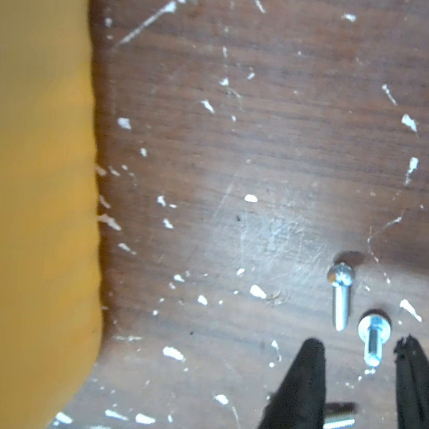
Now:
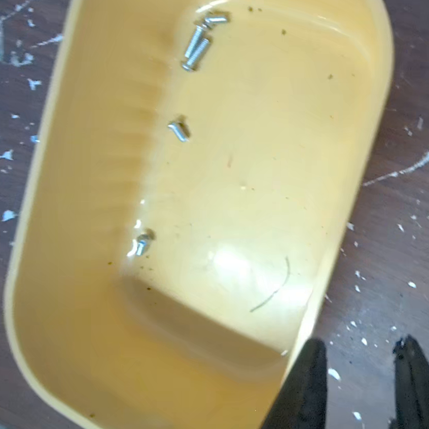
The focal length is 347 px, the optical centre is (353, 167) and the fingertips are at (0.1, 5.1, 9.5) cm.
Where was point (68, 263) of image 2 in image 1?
out of view
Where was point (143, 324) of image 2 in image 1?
out of view
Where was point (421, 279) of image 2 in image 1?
[261, 187]
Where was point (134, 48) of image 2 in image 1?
out of view
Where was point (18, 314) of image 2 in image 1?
out of view
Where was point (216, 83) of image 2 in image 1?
out of view
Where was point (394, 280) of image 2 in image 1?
[222, 198]
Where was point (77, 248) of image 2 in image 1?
out of view
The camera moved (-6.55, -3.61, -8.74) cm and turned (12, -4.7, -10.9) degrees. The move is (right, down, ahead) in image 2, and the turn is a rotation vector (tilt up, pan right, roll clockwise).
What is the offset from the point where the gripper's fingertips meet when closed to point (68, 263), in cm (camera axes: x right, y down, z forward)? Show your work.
Match in image 1: out of view, so can't triangulate
Estimated depth ≈ 21.0 cm
Right of the camera ≈ -17.3 cm
Down from the camera ≈ 5.4 cm
Offset = (right, down, depth) − fingertips = (-17.3, 5.4, 21.0) − (0.1, 5.1, 9.5) = (-17.4, 0.3, 11.5) cm
Is that point where the fingertips would close? no
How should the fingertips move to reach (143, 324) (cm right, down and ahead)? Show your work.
Match in image 1: out of view, so can't triangulate
Estimated depth ≈ 23.6 cm
Right of the camera ≈ -14.3 cm
Down from the camera ≈ 10.0 cm
Offset = (right, down, depth) − fingertips = (-14.3, 10.0, 23.6) − (0.1, 5.1, 9.5) = (-14.4, 4.9, 14.1) cm
Is that point where the fingertips would close? no
